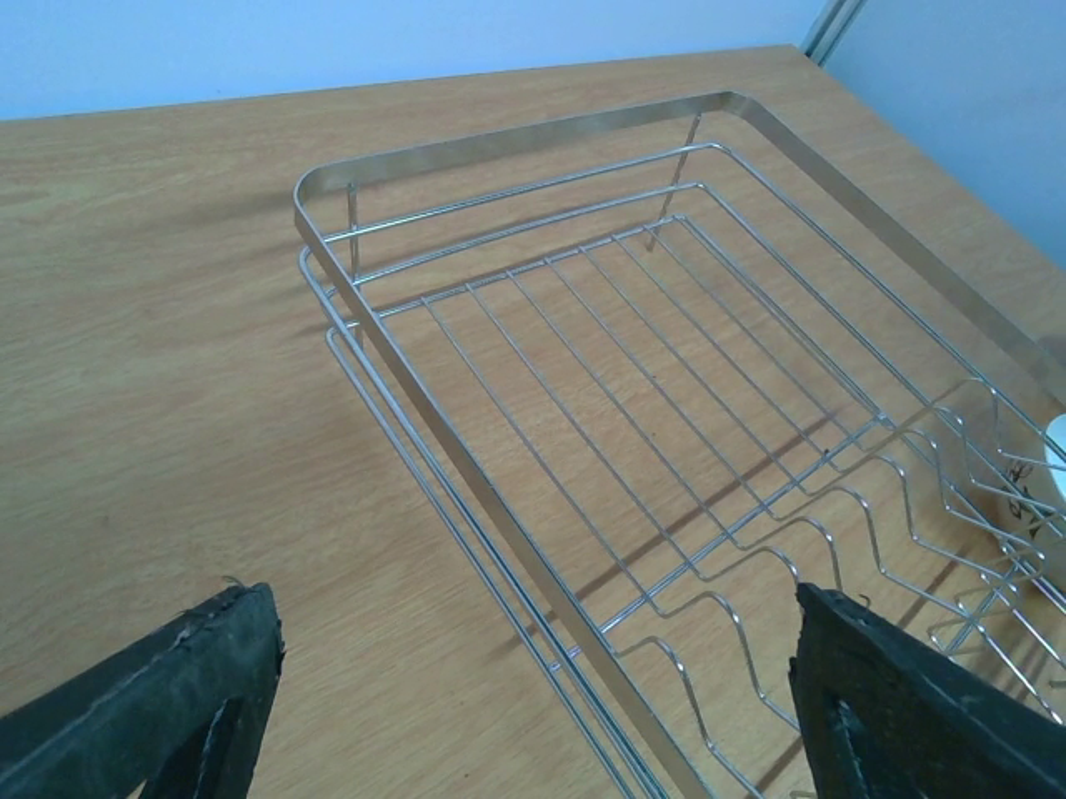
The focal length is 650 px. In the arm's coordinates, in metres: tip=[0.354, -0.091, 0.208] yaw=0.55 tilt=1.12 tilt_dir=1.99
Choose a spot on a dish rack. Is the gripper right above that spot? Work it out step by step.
Dish rack: at (678, 390)
Spot straight below the gripper: (394, 785)
Gap right in the image ≈ 0.145 m
Gap up in the image ≈ 0.220 m
Image right, in the arm's axes = (cos(yaw), sin(yaw)) = (cos(0.55), sin(0.55)) = (0.853, 0.523)
Image up, in the arm's axes = (-sin(yaw), cos(yaw)) = (-0.523, 0.853)
Move = gap right × image right + gap up × image up = 0.145 × (0.853, 0.523) + 0.220 × (-0.523, 0.853) = (0.009, 0.263) m
Target = tip + move = (0.354, -0.091) + (0.009, 0.263) = (0.363, 0.172) m
Length of the move = √(0.009² + 0.263²) = 0.263 m
Lined up (within 0.02 m)? 0.263 ≥ 0.02, so no
